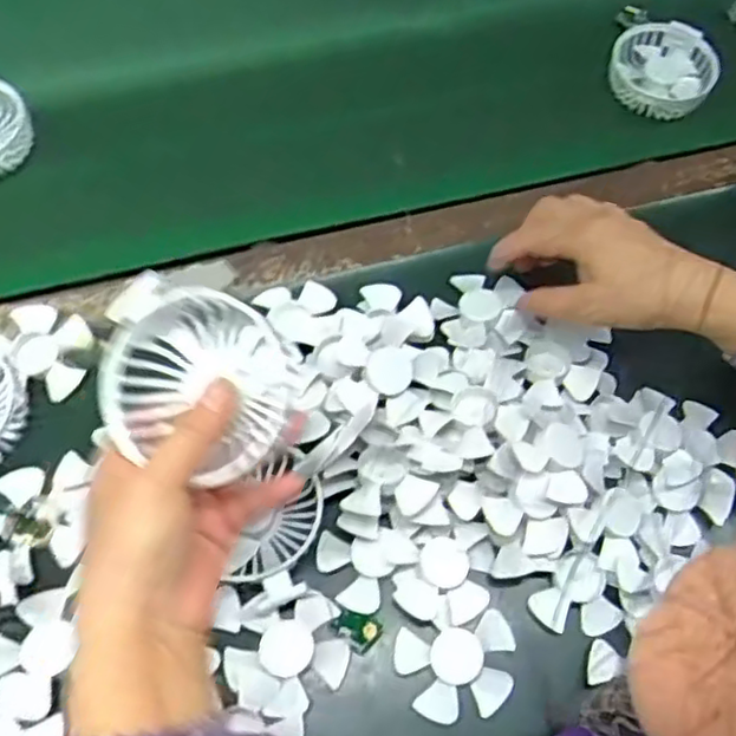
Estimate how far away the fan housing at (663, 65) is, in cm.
67.6
